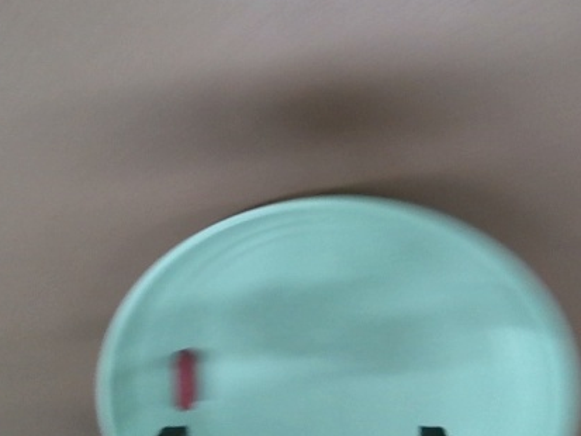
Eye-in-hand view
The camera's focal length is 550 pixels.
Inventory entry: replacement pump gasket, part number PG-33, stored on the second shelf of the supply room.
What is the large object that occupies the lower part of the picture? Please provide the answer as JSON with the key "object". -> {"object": "plate"}
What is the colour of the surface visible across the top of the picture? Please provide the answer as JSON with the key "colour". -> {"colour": "brown"}
I'm trying to tell which is farther from the camera, the point at [355, 10] or the green plate at [348, 322]. -> the green plate at [348, 322]
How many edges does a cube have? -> A cube has twelve edges.
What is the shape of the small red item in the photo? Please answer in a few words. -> Roughly rectangular and elongated.
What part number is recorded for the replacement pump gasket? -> The recorded part number for the replacement pump gasket is PG-33.
